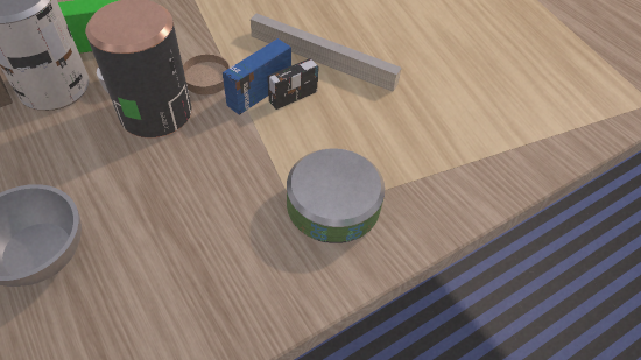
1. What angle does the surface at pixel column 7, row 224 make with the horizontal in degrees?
57
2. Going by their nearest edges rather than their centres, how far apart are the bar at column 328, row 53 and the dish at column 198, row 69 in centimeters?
6.1
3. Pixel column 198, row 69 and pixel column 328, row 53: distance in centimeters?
14.4
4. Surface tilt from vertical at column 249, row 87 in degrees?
0
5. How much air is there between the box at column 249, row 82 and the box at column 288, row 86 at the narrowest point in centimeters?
0.6
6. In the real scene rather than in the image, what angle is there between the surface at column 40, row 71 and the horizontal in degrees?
90
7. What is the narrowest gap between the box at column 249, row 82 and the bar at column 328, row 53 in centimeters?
3.7
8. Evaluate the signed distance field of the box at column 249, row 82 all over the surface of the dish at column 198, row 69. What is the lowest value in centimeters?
2.1
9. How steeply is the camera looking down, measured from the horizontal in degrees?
52
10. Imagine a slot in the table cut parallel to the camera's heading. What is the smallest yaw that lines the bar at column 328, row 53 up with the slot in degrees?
65
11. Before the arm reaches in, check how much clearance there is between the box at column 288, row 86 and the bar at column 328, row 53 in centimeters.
3.6
